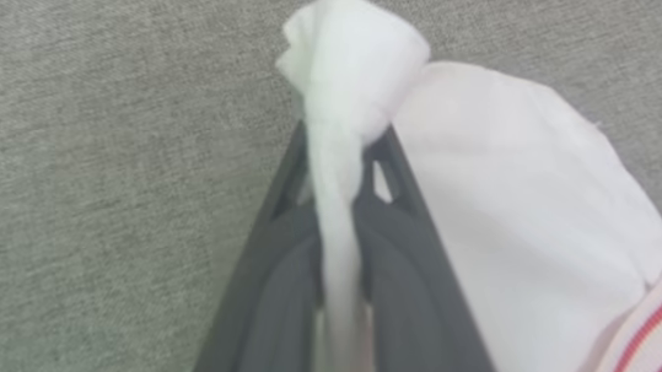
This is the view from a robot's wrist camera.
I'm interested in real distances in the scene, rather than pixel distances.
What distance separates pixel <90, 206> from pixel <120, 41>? 4.3 centimetres
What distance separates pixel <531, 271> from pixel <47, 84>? 12.9 centimetres
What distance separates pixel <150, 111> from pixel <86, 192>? 2.5 centimetres
